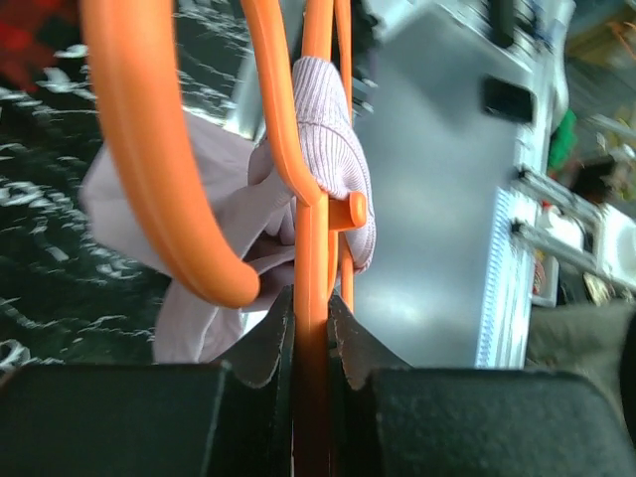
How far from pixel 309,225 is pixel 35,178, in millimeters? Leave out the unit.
410

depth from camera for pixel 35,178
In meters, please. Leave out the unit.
0.395

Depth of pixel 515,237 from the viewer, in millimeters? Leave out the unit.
741

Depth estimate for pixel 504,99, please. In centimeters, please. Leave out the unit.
75.0

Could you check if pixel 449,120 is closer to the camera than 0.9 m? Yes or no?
yes

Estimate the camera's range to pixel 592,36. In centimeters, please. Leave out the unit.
229.9

